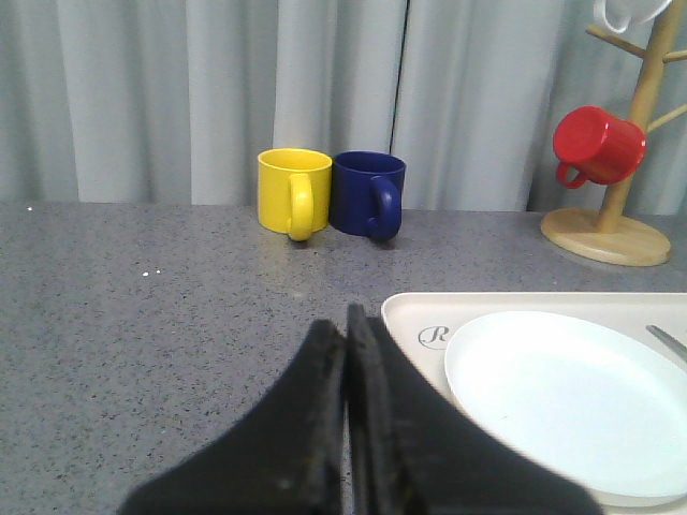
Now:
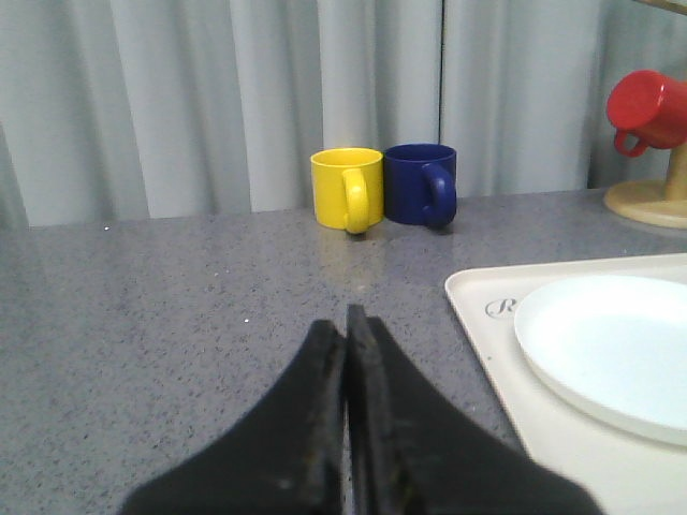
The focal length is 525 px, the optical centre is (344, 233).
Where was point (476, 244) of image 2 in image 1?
[416, 262]
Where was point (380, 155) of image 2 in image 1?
[330, 160]
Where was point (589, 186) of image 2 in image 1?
[528, 209]
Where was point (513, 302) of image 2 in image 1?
[446, 330]
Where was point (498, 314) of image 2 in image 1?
[430, 343]
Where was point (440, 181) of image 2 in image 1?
[387, 196]
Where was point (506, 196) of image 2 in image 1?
[449, 213]
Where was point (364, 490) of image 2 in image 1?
on the gripper
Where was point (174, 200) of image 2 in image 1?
[107, 184]
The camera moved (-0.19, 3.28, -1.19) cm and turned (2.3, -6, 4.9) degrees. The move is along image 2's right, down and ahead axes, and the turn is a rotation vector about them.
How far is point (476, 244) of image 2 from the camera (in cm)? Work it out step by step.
In image 1: (416, 262)
Lens distortion: small
Corrected for the turn = (416, 262) rotated by (-2.3, 6, -4.9) degrees = (476, 275)
Parallax in y = 275 - 244 = 31 px
Pixels from centre = 275 - 233 = 42 px
Depth = (focal length · move down - pixels from centre · move ahead) / parallax = (525 · 3.28 - 42 · (-1.19)) / 31 = (1722 - (-49.98)) / 31 = 1771.98 / 31 = 57.2 cm
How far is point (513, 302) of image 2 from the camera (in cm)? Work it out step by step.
In image 1: (446, 330)
Lens distortion: small
Corrected for the turn = (446, 330) rotated by (-2.3, 6, -4.9) degrees = (515, 343)
Parallax in y = 343 - 302 = 41 px
Pixels from centre = 343 - 233 = 110 px
Depth = (focal length · move down - pixels from centre · move ahead) / parallax = (525 · 3.28 - 110 · (-1.19)) / 41 = (1722 - (-130.9)) / 41 = 1852.9 / 41 = 45.2 cm
